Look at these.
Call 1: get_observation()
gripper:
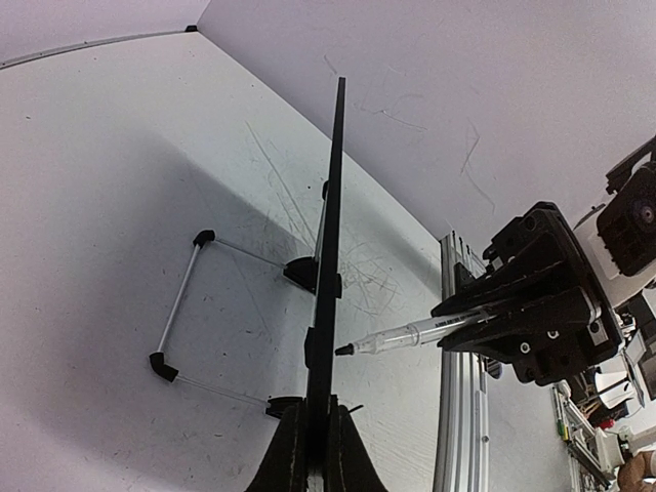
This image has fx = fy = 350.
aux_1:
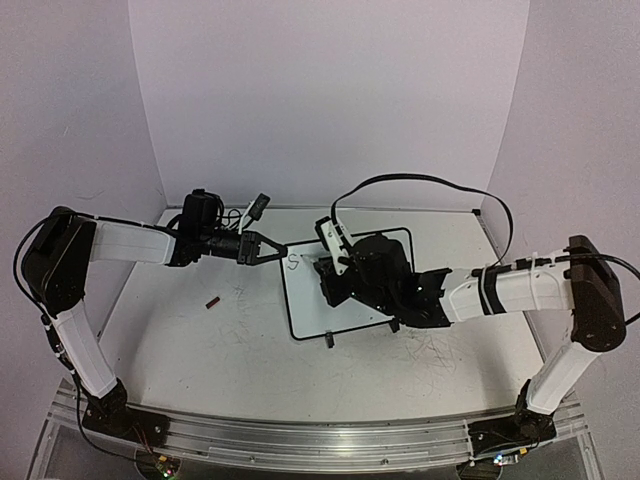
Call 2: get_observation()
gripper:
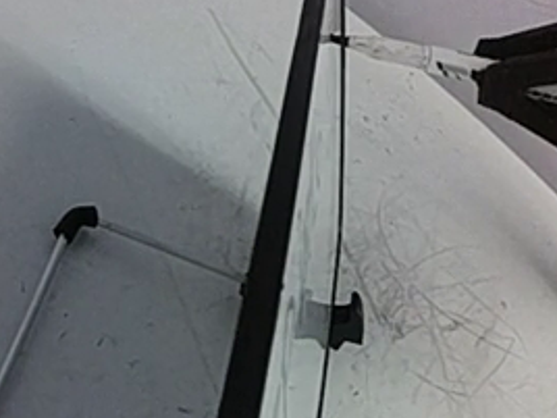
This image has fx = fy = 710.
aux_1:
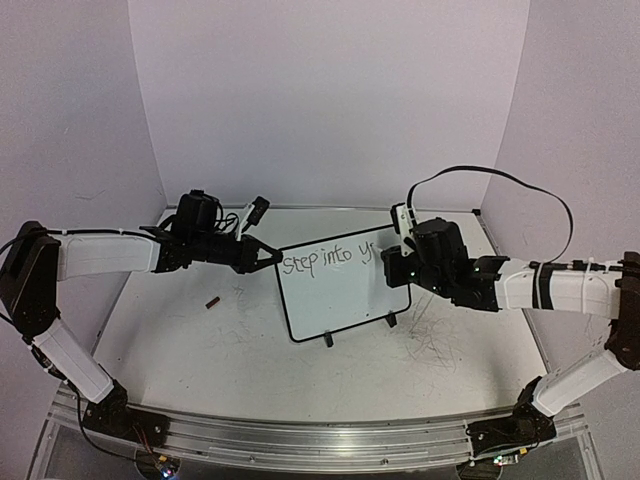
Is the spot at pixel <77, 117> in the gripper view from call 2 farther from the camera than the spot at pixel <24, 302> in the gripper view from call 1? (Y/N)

Y

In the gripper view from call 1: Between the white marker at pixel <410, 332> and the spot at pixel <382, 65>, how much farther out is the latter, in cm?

47.3cm

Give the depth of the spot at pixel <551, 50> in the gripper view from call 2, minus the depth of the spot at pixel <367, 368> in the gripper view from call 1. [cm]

-14.3cm

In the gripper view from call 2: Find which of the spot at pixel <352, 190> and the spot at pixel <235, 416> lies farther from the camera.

The spot at pixel <352, 190>

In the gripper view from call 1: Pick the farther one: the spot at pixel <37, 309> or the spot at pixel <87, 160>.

The spot at pixel <87, 160>

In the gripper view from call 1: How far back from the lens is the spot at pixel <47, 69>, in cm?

31.6cm

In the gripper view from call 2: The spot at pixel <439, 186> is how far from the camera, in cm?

56.9cm

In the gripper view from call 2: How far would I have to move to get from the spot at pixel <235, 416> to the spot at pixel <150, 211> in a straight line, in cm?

30.3cm

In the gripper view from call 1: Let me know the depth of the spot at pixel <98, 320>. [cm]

22.5cm

